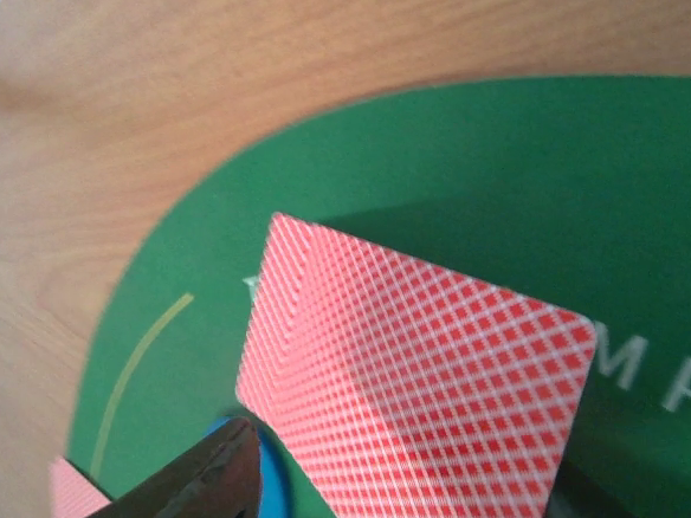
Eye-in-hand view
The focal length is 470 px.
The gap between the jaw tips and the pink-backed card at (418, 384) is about 0.017 m.
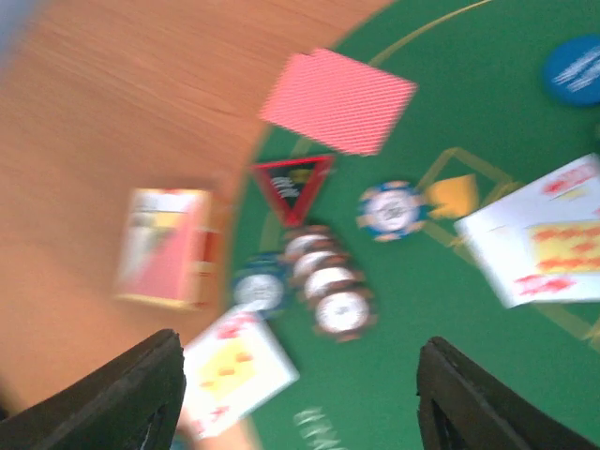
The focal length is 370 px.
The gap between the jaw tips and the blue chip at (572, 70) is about 0.265 m.
